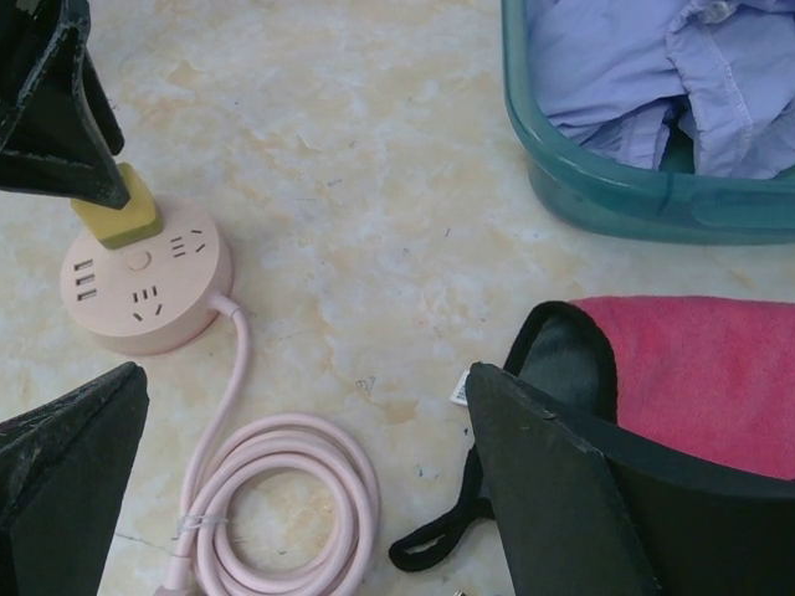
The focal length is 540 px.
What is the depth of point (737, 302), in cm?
29.0
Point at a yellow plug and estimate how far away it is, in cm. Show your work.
Position in the image: (121, 226)
Edge pixels: (92, 233), (150, 190)
Size in the image = sqrt((150 - 92)^2 + (233 - 190)^2) = 72 px
True size: about 4.6 cm
Distance from the camera = focal length * true size / size in the image = 540 * 4.6 / 72 = 34.5 cm
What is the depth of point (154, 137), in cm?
43.8
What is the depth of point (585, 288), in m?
0.327
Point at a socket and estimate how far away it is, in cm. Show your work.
Position in the image: (139, 288)
Edge pixels: (69, 314), (228, 250)
Size in the image = sqrt((228 - 69)^2 + (314 - 250)^2) = 171 px
True size: about 10.6 cm
Distance from the camera = focal length * true size / size in the image = 540 * 10.6 / 171 = 33.5 cm
